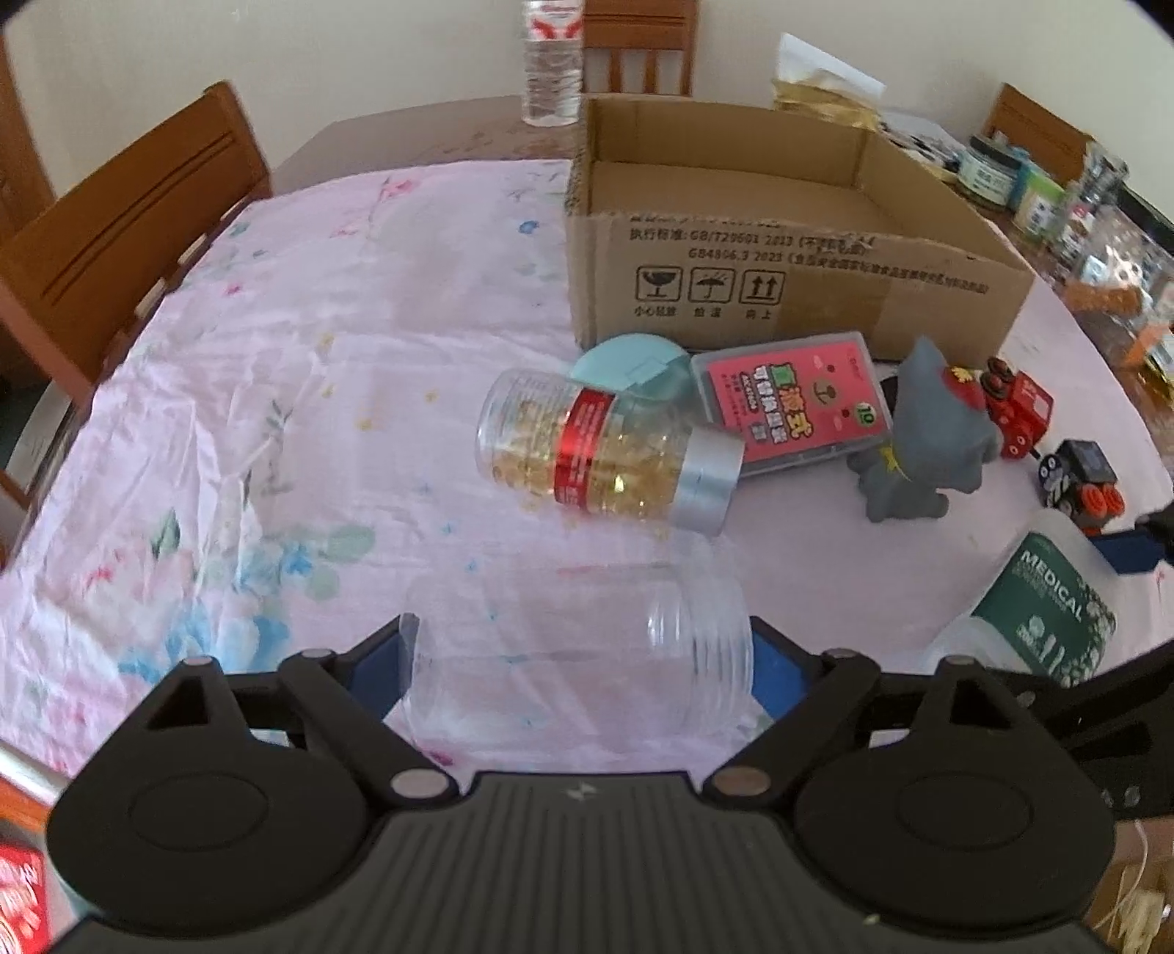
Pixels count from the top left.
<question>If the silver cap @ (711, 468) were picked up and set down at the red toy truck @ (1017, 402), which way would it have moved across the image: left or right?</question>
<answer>right</answer>
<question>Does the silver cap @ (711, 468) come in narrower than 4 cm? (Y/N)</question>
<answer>Y</answer>
